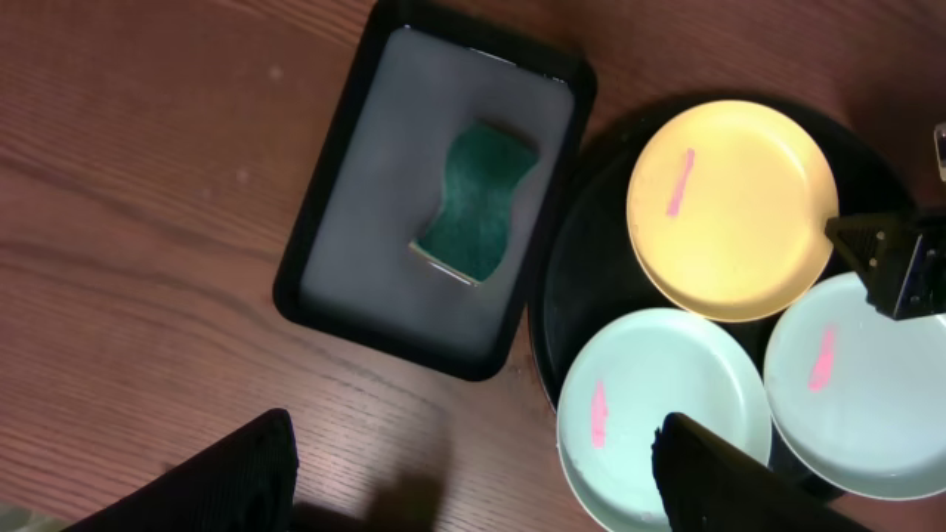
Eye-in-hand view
Measured against the claw, the round tray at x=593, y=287 lies right.
From the hand's current position, the yellow plate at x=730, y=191 is to the right.
Measured left/right from the fingertips, the green sponge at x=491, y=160 sits 0.5 in to the right.
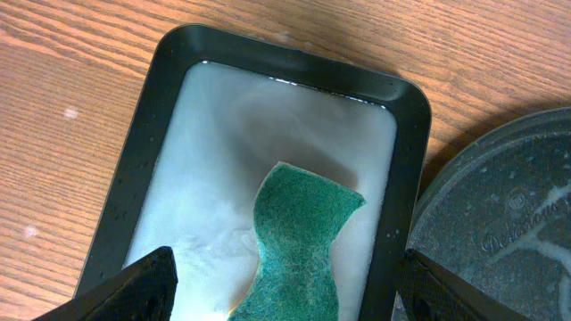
Measured against the claw, the small rectangular tray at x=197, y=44 lies left.
From the hand's current position, the green sponge is to the right.
